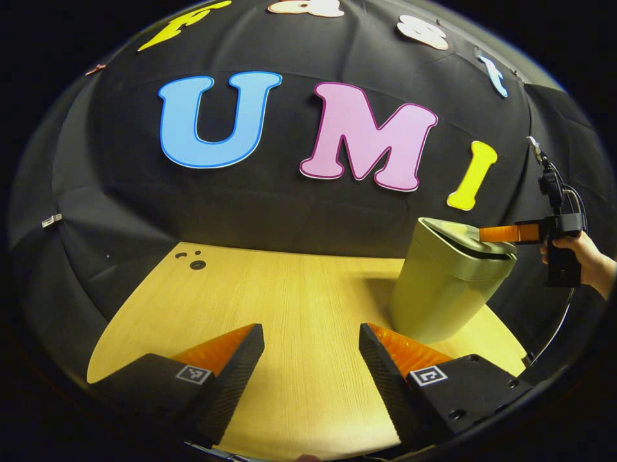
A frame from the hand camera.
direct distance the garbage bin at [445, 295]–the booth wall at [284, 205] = 47 centimetres.
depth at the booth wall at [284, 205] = 58 centimetres.
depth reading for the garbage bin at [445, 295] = 29 centimetres.
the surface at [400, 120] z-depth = 44 centimetres.
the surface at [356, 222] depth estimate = 62 centimetres.
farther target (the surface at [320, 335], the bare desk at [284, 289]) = The bare desk at [284, 289].
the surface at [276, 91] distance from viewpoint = 38 centimetres.
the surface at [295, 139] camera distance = 47 centimetres.
